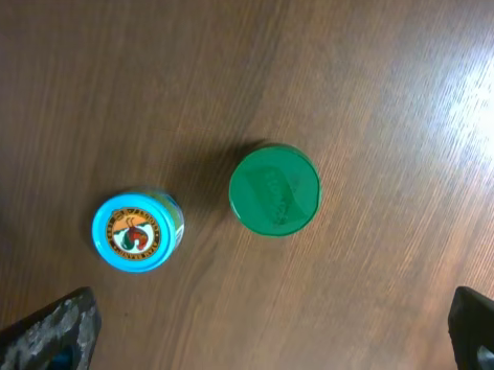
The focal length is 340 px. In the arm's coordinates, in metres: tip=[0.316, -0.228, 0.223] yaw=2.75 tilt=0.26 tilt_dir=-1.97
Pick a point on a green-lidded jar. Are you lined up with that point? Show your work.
Green-lidded jar: pixel (275, 186)
Spot straight below the gripper: (276, 195)
Gap right in the picture ≈ 0.000 m
Gap up in the picture ≈ 0.006 m
Picture right, in the arm's axes = (cos(yaw), sin(yaw)) = (cos(2.75), sin(2.75)) = (-0.924, 0.382)
Picture up, in the arm's axes = (-sin(yaw), cos(yaw)) = (-0.382, -0.924)
Move = gap right · picture right + gap up · picture up = 0.000 · (-0.924, 0.382) + 0.006 · (-0.382, -0.924) = (-0.002, -0.006) m
New position = tip + move = (0.316, -0.228) + (-0.002, -0.006) = (0.314, -0.234) m
Distance to move = √((-0.002)² + (-0.006)²) = 0.006 m
Lined up (within 0.02 m)? 0.006 < 0.02, so yes
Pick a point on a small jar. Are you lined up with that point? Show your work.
Small jar: pixel (138, 218)
Spot straight below the gripper: (276, 195)
Gap right in the picture ≈ -0.121 m
Gap up in the picture ≈ -0.034 m
Picture right, in the arm's axes = (cos(yaw), sin(yaw)) = (cos(2.75), sin(2.75)) = (-0.924, 0.382)
Picture up, in the arm's axes = (-sin(yaw), cos(yaw)) = (-0.382, -0.924)
Move = gap right · picture right + gap up · picture up = -0.121 · (-0.924, 0.382) + (-0.034) · (-0.382, -0.924) = (0.125, -0.015) m
New position = tip + move = (0.316, -0.228) + (0.125, -0.015) = (0.441, -0.243) m
Distance to move = √(0.125² + (-0.015)²) = 0.126 m
Lined up (within 0.02 m)? 0.126 ≥ 0.02, so no
